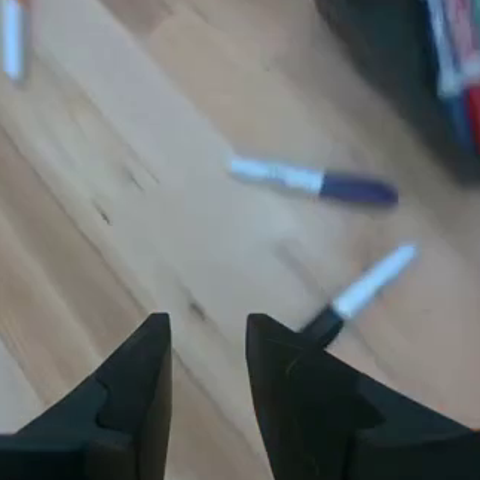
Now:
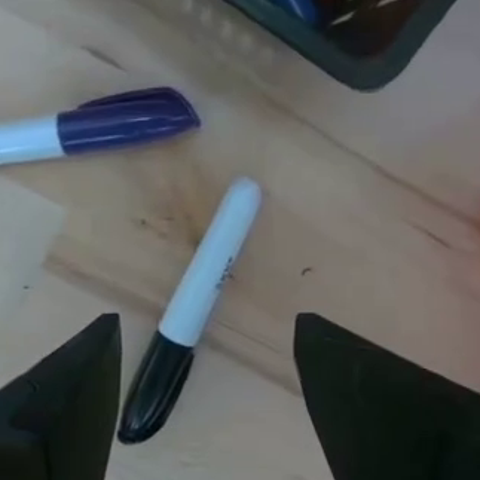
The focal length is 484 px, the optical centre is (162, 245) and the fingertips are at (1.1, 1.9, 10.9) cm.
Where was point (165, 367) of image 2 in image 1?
[328, 325]
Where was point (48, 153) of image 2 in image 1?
[310, 191]
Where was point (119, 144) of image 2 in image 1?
[349, 203]
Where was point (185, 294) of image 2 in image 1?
[353, 290]
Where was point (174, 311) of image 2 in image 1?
[345, 296]
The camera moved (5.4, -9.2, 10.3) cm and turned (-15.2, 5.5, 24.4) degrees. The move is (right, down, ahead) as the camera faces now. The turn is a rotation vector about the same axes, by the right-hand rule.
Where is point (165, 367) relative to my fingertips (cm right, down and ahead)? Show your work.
In image 1: (328, 325)
Lens distortion: small
Without the rotation = (328, 325) rotated by (15.2, -5.5, -24.4) degrees = (271, 134)
Disparity in y = 134 - 367 = -233 px
Pixels from centre = 134 - 245 = -111 px
Depth = (focal length · move down - pixels from centre · move ahead) / disparity = (484 · (-9.2) - (-111) · 10.3) / (-233) = (-4452.8 - (-1143.3)) / (-233) = -3309.5 / (-233) = 14.2 cm
Right of the camera = (x - centre x) · depth / focal length = (165 - 162) · 14.2 / 484 = 0.1 cm
Down from the camera = (y - centre y) · depth / focal length = (367 - 245) · 14.2 / 484 = 3.6 cm
From the fingertips = (right, down, depth) - fingertips = (0.1, 3.6, 14.2) - (1.1, 1.9, 10.9) = (-1.0, 1.7, 3.3) cm
Between the fingers? no
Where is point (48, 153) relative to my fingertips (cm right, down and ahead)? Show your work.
In image 1: (310, 191)
Lens distortion: small
Without the rotation = (310, 191) rotated by (15.2, -5.5, -24.4) degrees = (206, 8)
Disparity in x = 206 - 48 = 158 px
Pixels from centre = 206 - 162 = 44 px
Depth = (focal length · move right - pixels from centre · move ahead) / disparity = (484 · 5.4 - 44 · 10.3) / 158 = (2613.6 - 453.2) / 158 = 2160.4 / 158 = 13.7 cm
Right of the camera = (x - centre x) · depth / focal length = (48 - 162) · 13.7 / 484 = -3.2 cm
Down from the camera = (y - centre y) · depth / focal length = (153 - 245) · 13.7 / 484 = -2.6 cm
From the fingertips = (right, down, depth) - fingertips = (-3.2, -2.6, 13.7) - (1.1, 1.9, 10.9) = (-4.3, -4.5, 2.8) cm
Between the fingers? no
